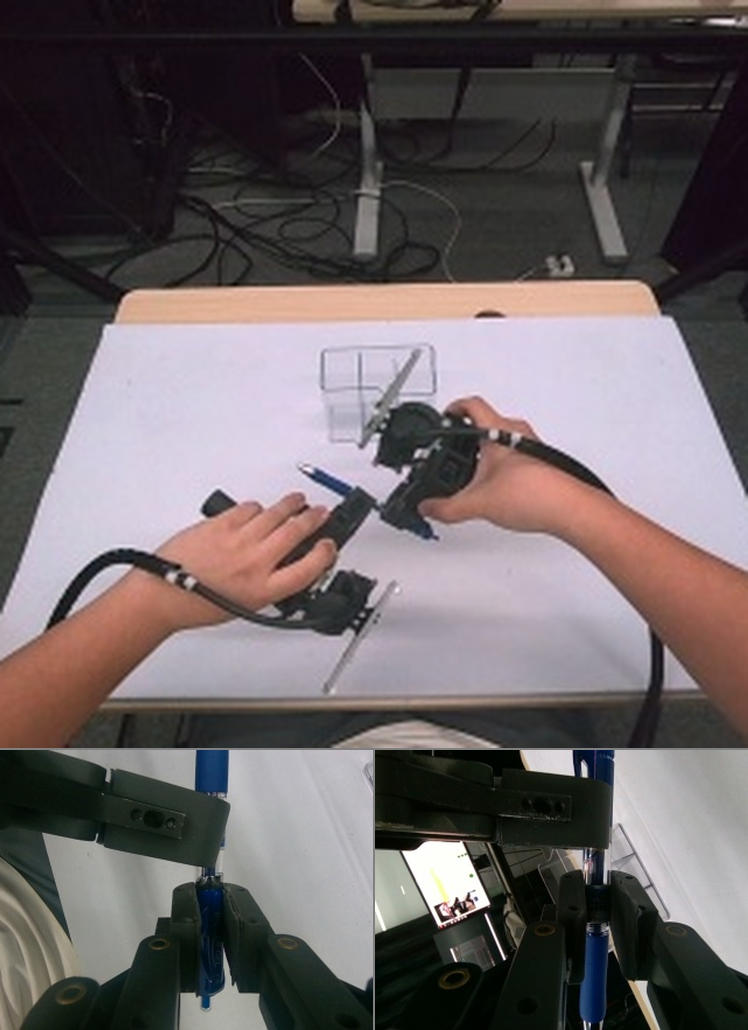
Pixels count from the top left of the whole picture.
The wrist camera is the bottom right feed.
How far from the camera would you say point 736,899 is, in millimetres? about 188 millimetres
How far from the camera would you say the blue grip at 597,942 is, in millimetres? about 96 millimetres
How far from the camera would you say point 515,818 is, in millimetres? about 76 millimetres
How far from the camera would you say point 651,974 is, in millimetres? about 73 millimetres
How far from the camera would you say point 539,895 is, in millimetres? about 1477 millimetres
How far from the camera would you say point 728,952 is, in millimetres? about 218 millimetres
